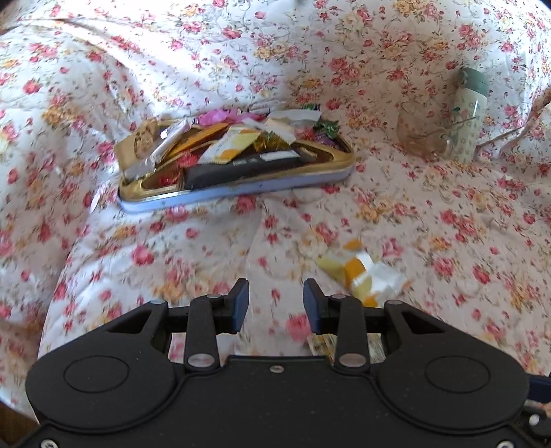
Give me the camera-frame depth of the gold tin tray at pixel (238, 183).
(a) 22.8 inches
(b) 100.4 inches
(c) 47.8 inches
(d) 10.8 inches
(d)
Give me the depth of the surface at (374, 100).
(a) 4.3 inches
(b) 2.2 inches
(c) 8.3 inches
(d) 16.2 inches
(d)
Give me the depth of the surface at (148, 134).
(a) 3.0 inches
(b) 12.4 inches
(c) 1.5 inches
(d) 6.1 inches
(b)
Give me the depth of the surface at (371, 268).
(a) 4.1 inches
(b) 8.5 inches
(b)
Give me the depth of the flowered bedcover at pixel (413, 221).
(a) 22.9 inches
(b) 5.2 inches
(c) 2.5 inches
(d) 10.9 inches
(d)
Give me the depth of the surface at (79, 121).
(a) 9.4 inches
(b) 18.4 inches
(a)
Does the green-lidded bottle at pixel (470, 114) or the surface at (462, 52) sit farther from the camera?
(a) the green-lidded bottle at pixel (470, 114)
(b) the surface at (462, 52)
(a)
